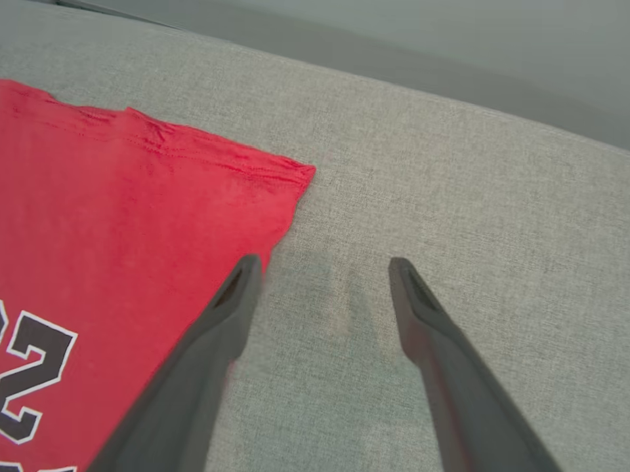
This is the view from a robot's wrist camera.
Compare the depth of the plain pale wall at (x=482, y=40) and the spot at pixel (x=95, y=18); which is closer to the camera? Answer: spot at pixel (x=95, y=18)
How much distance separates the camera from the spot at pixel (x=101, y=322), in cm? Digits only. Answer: 19.8
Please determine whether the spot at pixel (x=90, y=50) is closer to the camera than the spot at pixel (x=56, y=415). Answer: No
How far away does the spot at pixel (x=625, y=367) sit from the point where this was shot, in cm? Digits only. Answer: 20.5
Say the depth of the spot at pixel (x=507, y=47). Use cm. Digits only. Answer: 33.1
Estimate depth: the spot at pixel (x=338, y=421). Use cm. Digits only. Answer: 19.4
